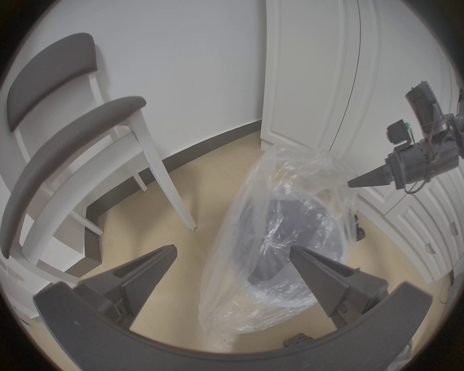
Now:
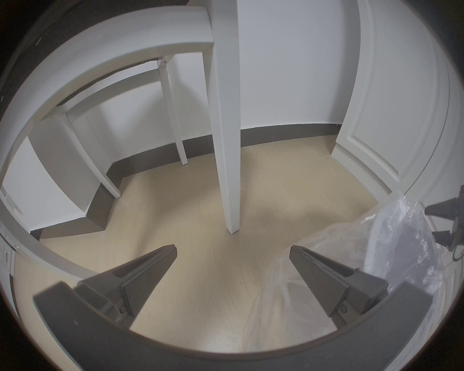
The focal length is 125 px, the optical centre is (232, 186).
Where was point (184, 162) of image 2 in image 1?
[144, 189]
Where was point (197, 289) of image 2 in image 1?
[182, 273]
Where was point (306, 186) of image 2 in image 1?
[240, 180]
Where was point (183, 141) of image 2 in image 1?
[139, 173]
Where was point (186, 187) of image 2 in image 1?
[152, 208]
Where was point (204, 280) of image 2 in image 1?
[185, 266]
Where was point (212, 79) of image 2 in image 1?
[148, 161]
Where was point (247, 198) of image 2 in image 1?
[197, 203]
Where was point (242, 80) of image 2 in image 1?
[172, 112]
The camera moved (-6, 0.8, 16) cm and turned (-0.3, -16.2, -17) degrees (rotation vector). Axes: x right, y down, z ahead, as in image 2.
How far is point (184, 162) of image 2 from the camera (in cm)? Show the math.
In image 1: (144, 189)
Lens distortion: too large to triangulate
Estimated depth: about 52.5 cm
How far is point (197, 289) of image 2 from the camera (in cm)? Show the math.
In image 1: (182, 273)
Lens distortion: too large to triangulate
Estimated depth: about 22.7 cm
